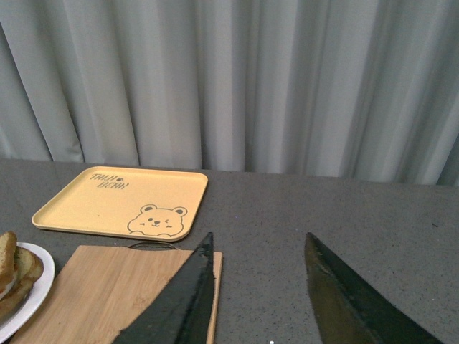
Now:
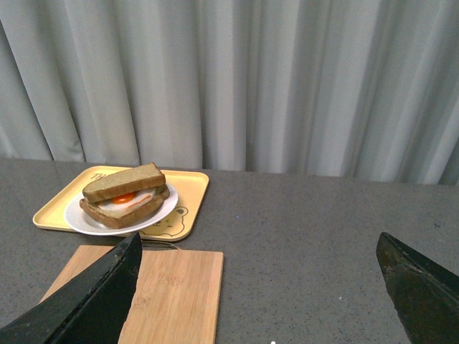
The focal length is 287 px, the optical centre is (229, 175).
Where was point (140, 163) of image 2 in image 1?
[139, 164]
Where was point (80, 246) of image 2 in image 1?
[79, 246]
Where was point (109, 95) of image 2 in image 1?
[108, 96]
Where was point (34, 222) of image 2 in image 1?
[33, 222]
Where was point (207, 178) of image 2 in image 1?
[206, 178]
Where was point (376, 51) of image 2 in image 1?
[374, 51]
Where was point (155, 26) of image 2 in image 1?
[154, 27]
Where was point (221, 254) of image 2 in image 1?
[220, 254]
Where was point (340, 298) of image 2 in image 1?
hidden
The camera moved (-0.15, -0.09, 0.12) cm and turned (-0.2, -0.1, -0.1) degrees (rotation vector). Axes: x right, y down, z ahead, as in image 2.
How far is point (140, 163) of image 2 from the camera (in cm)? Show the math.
In image 1: (139, 164)
Lens distortion: small
Corrected for the turn = (139, 164) rotated by (0.2, 0.1, 0.1) degrees = (140, 163)
Shift in x = 140 - 140 = 0 px, too small to triangulate
Estimated depth ≈ 76.0 cm
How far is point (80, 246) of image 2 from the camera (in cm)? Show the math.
In image 1: (79, 246)
Lens distortion: small
Corrected for the turn = (79, 246) rotated by (0.2, 0.1, 0.1) degrees = (80, 245)
Shift in y = 245 - 246 = -1 px, too small to triangulate
Estimated depth ≈ 47.6 cm
